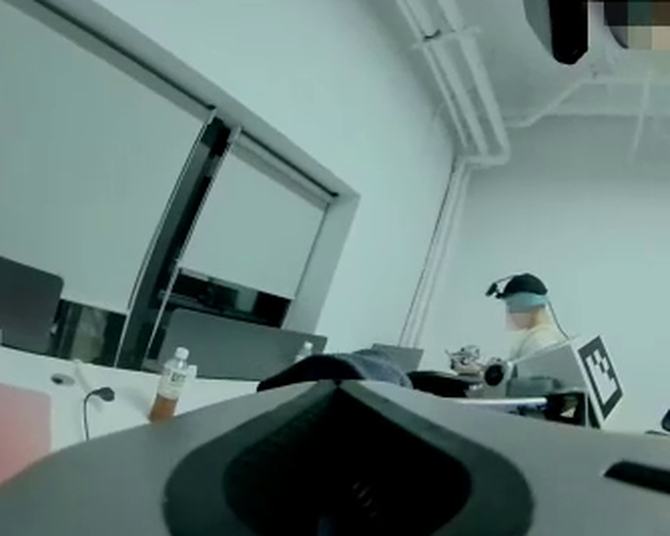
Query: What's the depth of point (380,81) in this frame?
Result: ~1.338 m
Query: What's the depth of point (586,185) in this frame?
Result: ~1.728 m
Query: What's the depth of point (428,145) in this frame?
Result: ~1.799 m
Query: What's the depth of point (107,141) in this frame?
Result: ~0.728 m
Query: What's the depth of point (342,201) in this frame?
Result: ~1.459 m
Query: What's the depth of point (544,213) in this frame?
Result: ~1.873 m
